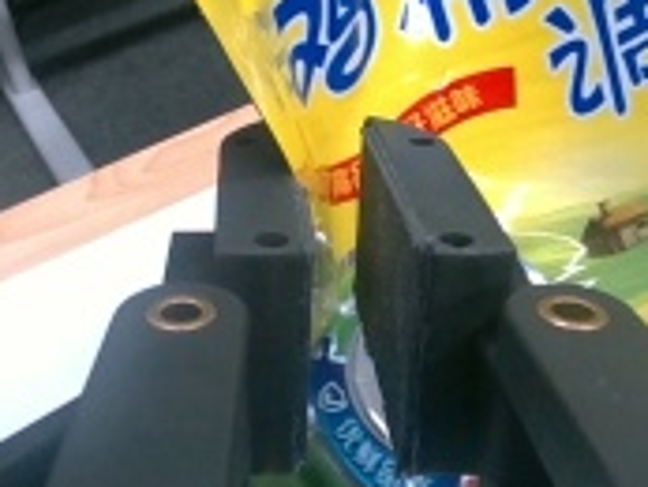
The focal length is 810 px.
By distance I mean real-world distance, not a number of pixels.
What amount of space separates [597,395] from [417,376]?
0.021 metres

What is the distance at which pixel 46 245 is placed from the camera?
342 millimetres

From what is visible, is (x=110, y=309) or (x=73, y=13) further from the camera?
(x=73, y=13)

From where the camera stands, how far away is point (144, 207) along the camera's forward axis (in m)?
0.356

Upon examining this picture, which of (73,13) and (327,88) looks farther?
(73,13)

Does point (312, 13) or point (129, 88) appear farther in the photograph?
point (129, 88)

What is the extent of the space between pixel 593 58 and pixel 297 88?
0.041 metres

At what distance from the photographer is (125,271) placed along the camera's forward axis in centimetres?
31.1

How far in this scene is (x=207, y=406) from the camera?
0.063 m

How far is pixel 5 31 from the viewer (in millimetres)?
1463

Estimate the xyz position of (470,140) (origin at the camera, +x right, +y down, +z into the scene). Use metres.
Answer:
(0.021, -0.015, 0.116)

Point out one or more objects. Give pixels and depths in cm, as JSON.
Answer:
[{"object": "pouch", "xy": [604, 5], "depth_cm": 11.1}]

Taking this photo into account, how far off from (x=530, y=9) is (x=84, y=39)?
1764 mm

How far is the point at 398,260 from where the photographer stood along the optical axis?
85mm

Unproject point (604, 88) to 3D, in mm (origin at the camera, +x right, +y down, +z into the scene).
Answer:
(38, -21, 113)

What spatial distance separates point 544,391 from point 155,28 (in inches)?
70.79

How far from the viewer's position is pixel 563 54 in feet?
0.365

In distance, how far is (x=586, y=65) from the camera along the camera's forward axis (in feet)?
0.368
